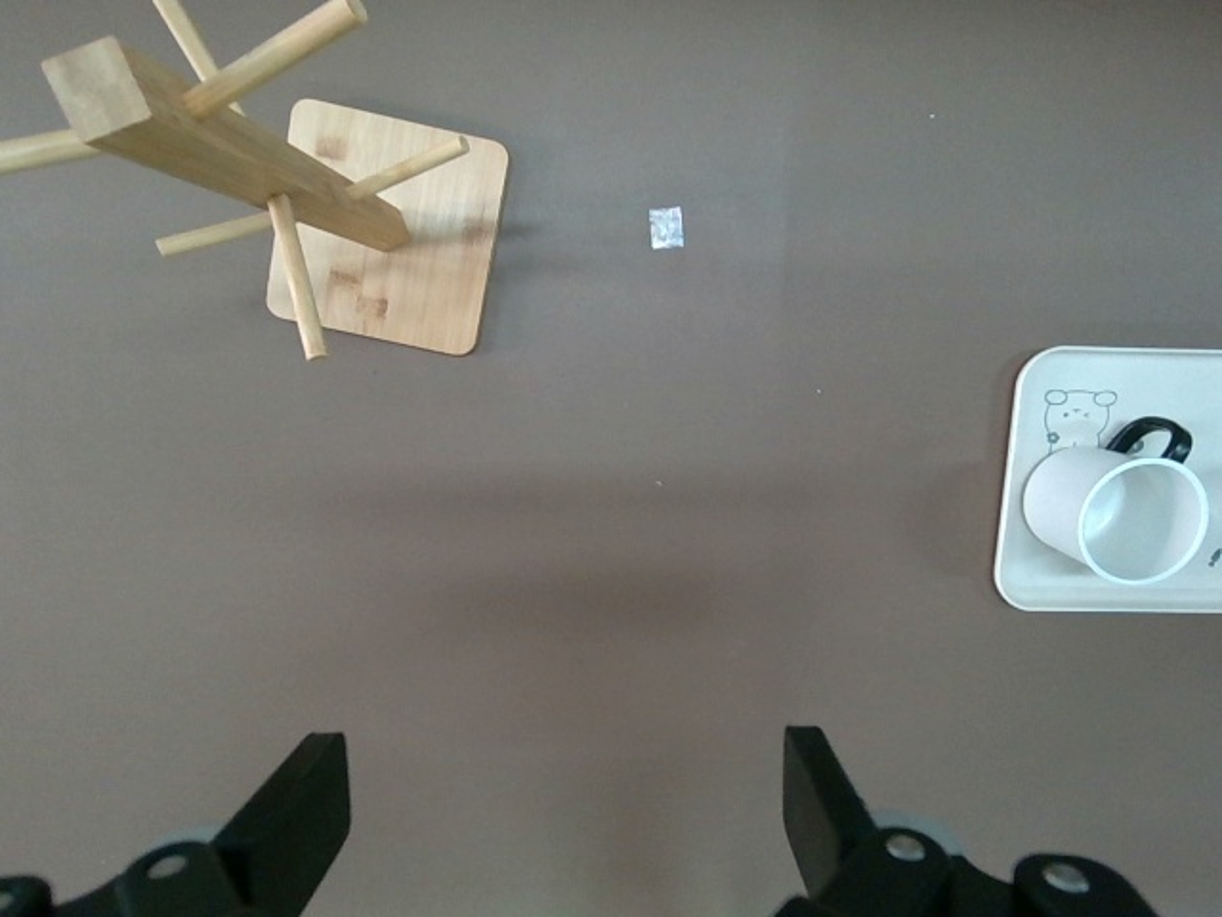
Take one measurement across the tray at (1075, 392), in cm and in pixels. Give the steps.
Real size ≈ 22.0 cm
Opposite edges: (1107, 609), (1112, 348)
Apparent size = √((1112 − 1107)² + (609 − 348)²) = 261 px
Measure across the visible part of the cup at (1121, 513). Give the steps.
Real size ≈ 10.9 cm
Opposite edges: (1096, 448), (1149, 583)
Apparent size = √((1149 − 1096)² + (583 − 448)²) = 145 px
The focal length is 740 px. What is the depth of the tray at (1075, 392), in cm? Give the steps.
Depth = focal length × real size ÷ apparent size = 740 × 22.0 ÷ 261 = 62.4 cm
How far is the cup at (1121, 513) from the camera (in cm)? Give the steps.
Depth = focal length × real size ÷ apparent size = 740 × 10.9 ÷ 145 = 55.6 cm
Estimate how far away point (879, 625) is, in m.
0.621
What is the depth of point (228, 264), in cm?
55.9
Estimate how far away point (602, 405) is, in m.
0.584
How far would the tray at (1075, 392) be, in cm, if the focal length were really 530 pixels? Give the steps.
Depth = focal length × real size ÷ apparent size = 530 × 22.0 ÷ 261 = 44.7 cm
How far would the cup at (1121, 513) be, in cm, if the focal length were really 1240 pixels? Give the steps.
Depth = focal length × real size ÷ apparent size = 1240 × 10.9 ÷ 145 = 93.2 cm
